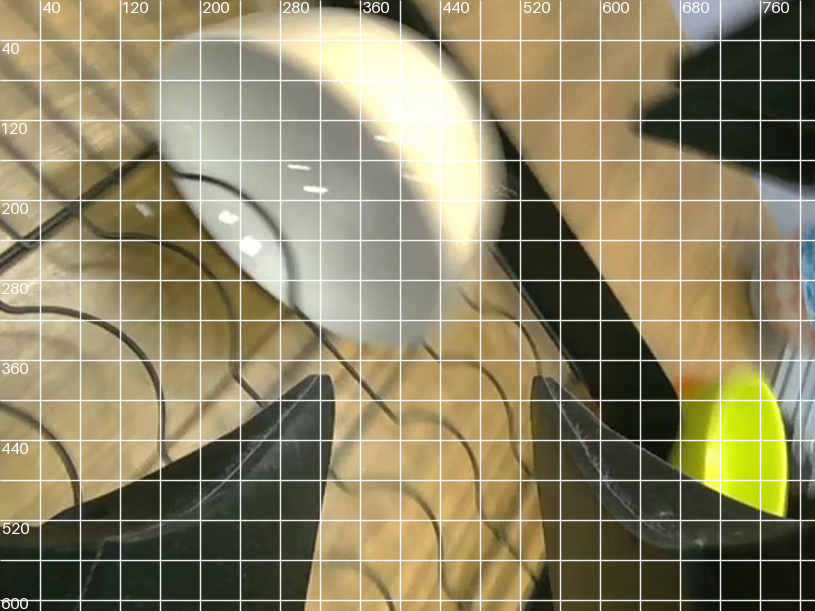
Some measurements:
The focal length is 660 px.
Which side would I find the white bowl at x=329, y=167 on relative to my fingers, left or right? That's left.
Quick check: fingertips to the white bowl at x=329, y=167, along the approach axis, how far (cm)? About 7.2 cm.
